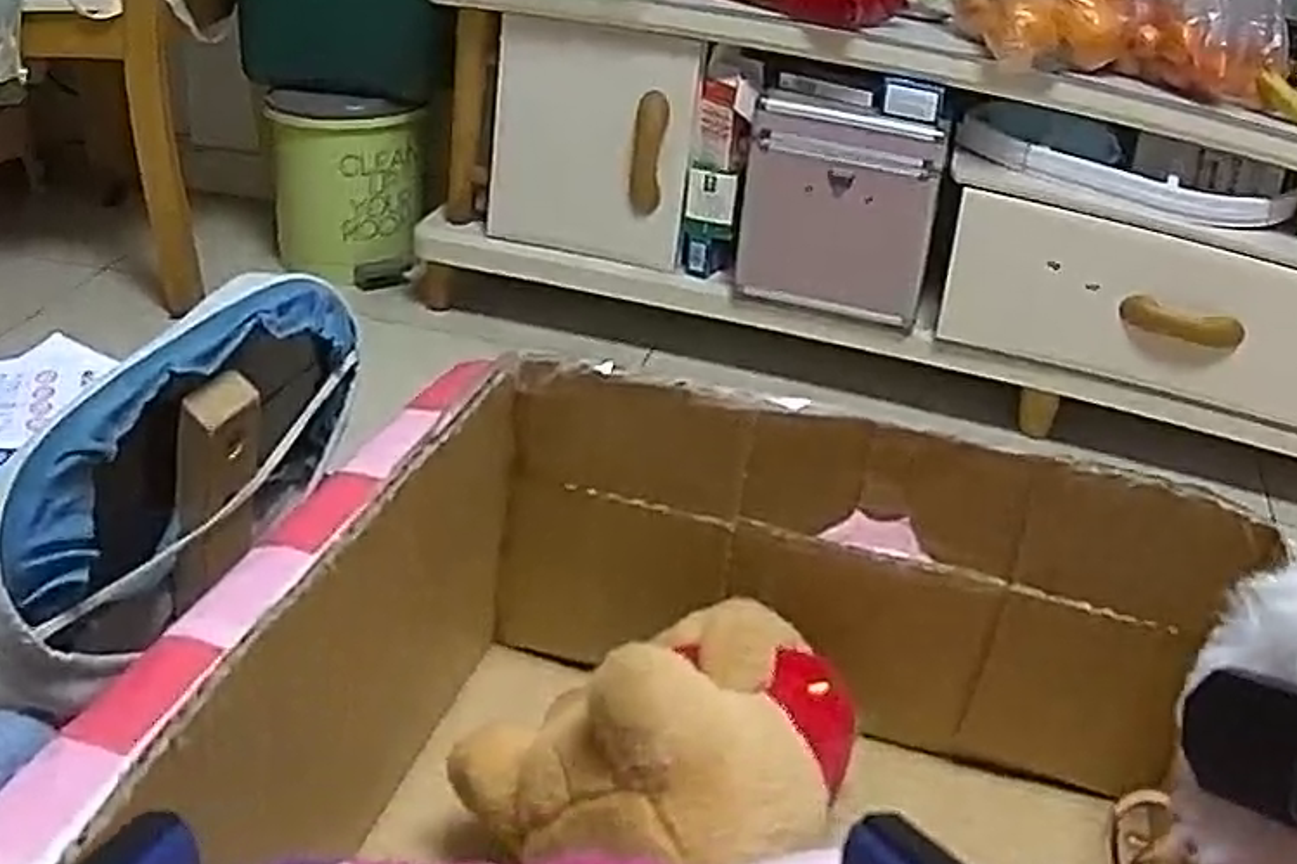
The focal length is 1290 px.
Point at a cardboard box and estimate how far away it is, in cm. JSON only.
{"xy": [674, 516], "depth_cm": 32.0}
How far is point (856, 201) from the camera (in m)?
1.22
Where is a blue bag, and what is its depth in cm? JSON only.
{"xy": [172, 499], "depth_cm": 49.9}
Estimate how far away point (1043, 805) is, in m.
0.32
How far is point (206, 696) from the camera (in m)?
0.21
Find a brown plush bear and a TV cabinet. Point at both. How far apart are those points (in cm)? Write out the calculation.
Brown plush bear: at (674, 741), depth ≈ 24.0 cm
TV cabinet: at (1055, 257), depth ≈ 117.8 cm
Offset in the image plane ≈ 58.1 cm
Depth offset = 117.8 - 24.0 = 93.8 cm
Straight-line distance = √(offset in the image plane² + depth offset²) = √(58.1² + 93.8²) = 110.3 cm
